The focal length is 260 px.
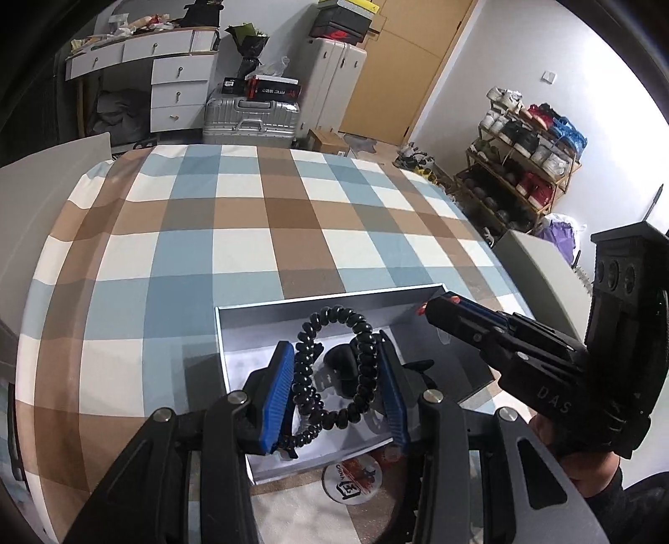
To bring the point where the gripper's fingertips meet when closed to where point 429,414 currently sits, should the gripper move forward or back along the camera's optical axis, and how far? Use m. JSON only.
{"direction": "back", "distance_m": 0.062}

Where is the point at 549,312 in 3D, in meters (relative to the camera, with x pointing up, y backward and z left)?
(-0.049, -0.348, -0.392)

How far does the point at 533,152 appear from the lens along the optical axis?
926mm

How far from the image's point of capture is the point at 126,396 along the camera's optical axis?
0.127 metres

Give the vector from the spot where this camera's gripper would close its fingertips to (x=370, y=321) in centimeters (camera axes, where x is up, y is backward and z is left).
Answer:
(0.5, -8.4, -3.0)

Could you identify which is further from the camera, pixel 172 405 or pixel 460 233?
pixel 460 233

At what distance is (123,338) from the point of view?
0.496ft

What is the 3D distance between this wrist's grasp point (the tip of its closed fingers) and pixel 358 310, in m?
0.065

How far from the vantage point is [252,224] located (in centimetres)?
27.4

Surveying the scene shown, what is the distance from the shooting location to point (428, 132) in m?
1.918

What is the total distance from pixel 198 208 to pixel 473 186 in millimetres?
1614

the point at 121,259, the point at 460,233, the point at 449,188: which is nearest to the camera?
the point at 121,259

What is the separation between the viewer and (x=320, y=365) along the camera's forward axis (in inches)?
7.42

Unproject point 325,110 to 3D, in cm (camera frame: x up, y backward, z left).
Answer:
(101.9, -124.1, 5.6)

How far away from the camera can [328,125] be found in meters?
1.333

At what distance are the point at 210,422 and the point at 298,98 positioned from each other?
1.607m

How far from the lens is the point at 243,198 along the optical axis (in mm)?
297

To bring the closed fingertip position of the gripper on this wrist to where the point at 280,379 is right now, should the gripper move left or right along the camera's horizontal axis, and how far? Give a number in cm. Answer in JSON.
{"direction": "left", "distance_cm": 2.0}

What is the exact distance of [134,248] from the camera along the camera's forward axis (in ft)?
0.661

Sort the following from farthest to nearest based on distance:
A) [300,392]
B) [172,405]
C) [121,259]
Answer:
1. [121,259]
2. [172,405]
3. [300,392]

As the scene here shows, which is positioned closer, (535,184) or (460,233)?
(460,233)

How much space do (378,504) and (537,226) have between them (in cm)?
153.6

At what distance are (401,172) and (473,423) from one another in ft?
1.835

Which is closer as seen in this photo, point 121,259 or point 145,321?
point 145,321

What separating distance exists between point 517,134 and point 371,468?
1.567 m

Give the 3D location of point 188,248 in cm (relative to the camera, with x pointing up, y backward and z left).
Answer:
(3.7, -22.5, 14.6)

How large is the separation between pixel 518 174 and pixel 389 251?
1.388m
